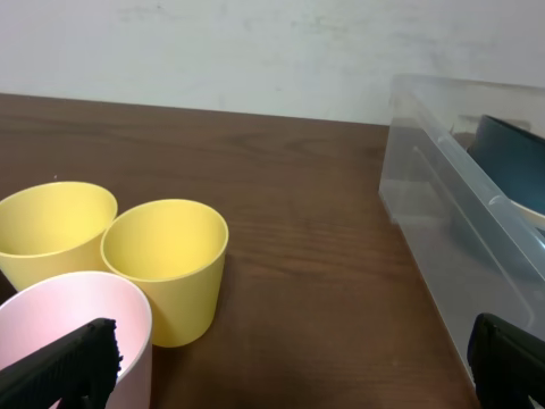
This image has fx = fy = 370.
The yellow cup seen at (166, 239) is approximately 63 millimetres in width.
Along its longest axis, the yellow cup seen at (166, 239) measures 95 millimetres.
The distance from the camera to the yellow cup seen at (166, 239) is 274 millimetres.
